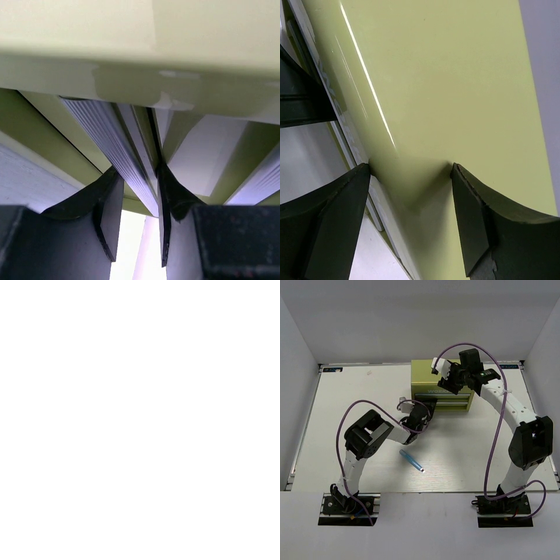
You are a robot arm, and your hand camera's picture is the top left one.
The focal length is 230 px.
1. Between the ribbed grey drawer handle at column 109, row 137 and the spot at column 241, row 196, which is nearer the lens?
The ribbed grey drawer handle at column 109, row 137.
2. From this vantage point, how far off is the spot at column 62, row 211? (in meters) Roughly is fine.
0.07 meters.
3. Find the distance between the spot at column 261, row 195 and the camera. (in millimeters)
103 millimeters.
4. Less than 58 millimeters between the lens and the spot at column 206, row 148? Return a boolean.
False
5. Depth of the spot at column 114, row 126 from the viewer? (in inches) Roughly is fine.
3 inches.
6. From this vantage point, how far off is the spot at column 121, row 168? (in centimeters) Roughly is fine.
11 centimeters.
